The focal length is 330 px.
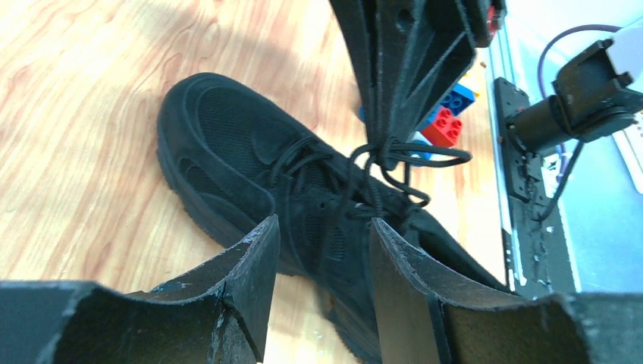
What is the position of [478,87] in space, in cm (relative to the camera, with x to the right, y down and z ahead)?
(21.8, -14.1, 47.1)

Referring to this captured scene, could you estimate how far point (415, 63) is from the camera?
0.166 meters

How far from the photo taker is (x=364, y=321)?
200 mm

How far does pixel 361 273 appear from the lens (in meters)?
0.186

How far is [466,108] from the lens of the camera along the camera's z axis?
0.400 meters

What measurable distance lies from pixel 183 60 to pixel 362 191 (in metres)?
0.190

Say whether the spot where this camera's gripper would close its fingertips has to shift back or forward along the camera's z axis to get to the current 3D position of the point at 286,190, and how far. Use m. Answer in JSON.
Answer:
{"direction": "forward", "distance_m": 0.036}

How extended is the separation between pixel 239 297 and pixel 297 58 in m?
0.293

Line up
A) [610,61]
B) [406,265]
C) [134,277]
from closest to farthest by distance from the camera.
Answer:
[406,265] < [134,277] < [610,61]

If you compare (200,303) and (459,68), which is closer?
(200,303)

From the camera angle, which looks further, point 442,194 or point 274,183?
point 442,194

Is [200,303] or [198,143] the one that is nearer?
[200,303]

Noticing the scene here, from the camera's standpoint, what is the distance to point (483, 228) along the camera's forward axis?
1.206 feet

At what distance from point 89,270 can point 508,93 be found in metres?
0.538

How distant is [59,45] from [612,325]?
31.2cm

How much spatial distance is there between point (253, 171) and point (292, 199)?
0.029 m

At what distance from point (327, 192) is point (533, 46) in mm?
633

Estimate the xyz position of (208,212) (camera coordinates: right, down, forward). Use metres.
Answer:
(-0.075, 0.017, 0.207)

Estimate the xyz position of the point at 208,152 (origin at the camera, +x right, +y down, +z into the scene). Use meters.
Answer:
(-0.068, -0.019, 0.188)

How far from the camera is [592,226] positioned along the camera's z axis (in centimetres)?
48.3

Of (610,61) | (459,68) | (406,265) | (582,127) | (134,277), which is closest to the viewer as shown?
(406,265)

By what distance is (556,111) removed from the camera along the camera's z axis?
40.1 centimetres

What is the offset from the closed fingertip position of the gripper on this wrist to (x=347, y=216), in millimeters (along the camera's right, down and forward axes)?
(13, 0, 36)

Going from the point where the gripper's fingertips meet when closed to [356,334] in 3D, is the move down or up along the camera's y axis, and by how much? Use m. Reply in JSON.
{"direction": "down", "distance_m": 0.086}

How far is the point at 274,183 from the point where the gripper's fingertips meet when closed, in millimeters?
50

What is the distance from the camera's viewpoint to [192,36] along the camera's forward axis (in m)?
0.280

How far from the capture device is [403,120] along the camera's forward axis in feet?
0.572
